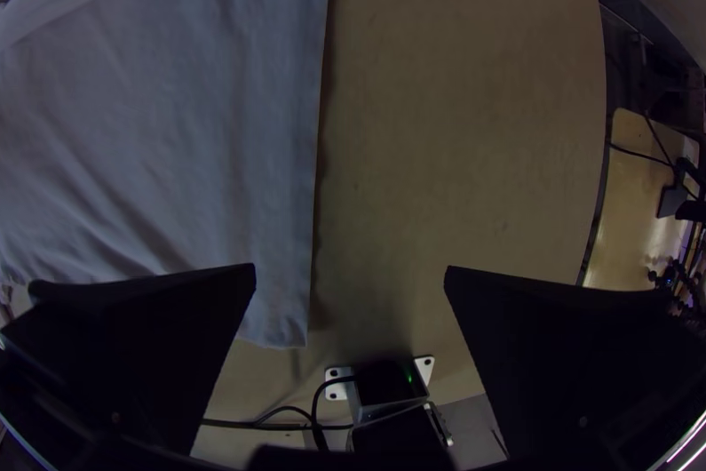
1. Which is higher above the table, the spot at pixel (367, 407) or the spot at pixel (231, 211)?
the spot at pixel (367, 407)
